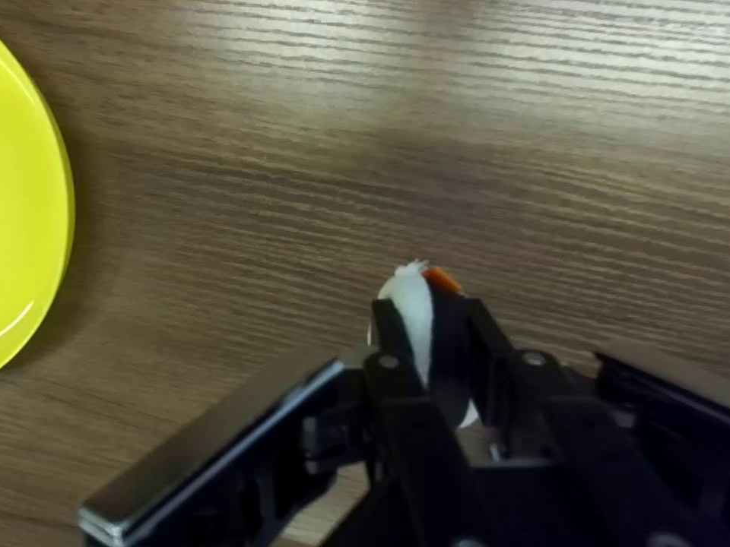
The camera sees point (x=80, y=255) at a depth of 24.3 cm.
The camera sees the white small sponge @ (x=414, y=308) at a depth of 15.2 cm.
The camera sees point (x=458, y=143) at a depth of 21.6 cm.
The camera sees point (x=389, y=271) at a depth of 22.9 cm.
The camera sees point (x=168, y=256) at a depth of 23.9 cm.
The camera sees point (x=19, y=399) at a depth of 25.9 cm.
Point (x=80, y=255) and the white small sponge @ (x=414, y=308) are 16.8 cm apart.
